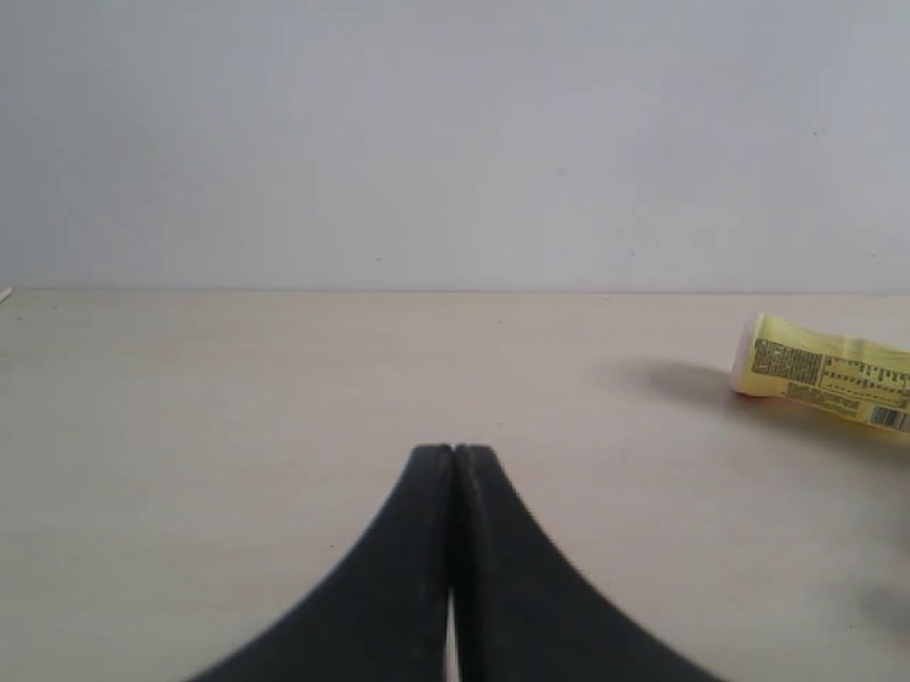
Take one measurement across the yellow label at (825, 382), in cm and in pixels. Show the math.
True size ≈ 5.6 cm
Endpoints: (819, 408), (837, 335)
Apparent size = √((837 - 819)² + (408 - 335)²) = 75 px
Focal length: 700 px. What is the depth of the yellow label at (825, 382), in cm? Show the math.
Depth = focal length × true size / apparent size = 700 × 5.6 / 75 = 52.3 cm
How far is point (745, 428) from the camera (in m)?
0.507
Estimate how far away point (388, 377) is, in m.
0.565
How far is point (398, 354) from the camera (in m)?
0.602
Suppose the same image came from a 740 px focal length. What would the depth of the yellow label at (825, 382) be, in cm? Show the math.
Depth = focal length × true size / apparent size = 740 × 5.6 / 75 = 55.3 cm
